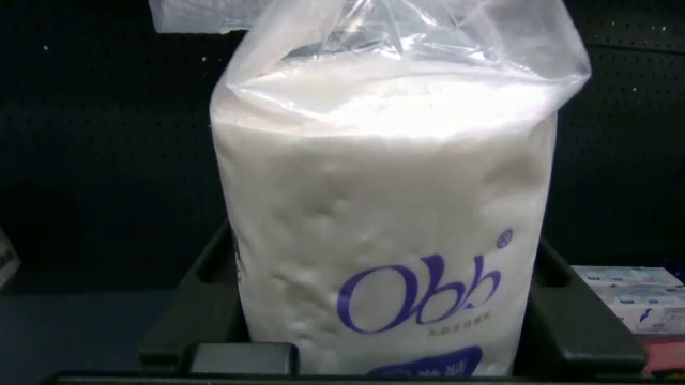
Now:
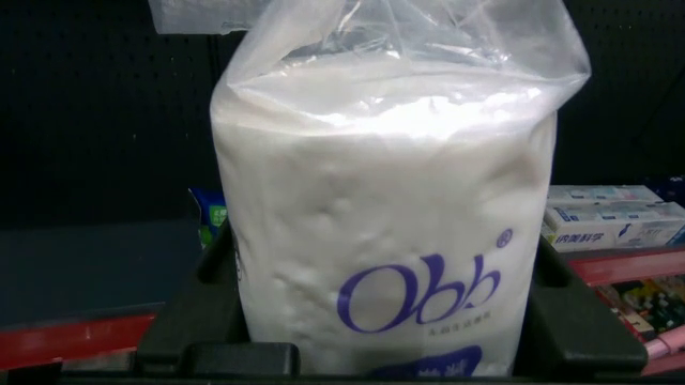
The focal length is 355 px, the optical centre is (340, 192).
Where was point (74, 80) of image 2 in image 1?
[125, 158]
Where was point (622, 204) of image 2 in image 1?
[640, 288]
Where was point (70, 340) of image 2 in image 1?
out of view
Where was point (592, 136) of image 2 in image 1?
[606, 212]
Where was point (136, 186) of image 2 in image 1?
[167, 254]
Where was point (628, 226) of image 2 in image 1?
[649, 311]
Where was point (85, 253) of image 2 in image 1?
[117, 321]
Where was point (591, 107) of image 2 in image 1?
[602, 184]
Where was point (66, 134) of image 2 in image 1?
[111, 204]
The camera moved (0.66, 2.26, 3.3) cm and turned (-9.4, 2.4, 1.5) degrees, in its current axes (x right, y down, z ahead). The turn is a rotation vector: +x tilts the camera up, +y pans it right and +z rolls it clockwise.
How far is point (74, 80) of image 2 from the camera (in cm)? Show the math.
In image 1: (125, 158)
Lens distortion: small
Without the rotation = (125, 158) rotated by (9.4, -2.4, -1.5) degrees = (96, 102)
Parallax in x = 96 − 74 = 22 px
Pixels from centre = 96 − 340 = -244 px
Depth = (focal length × move right − pixels from centre × move ahead) / parallax = (355 × 0.66 − (-244) × 3.3) / 22 = (234.3 − (-805.2)) / 22 = 1039.5 / 22 = 47.2 cm
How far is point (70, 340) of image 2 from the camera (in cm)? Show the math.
In image 1: out of view, so can't triangulate
Estimated depth ≈ 34.6 cm
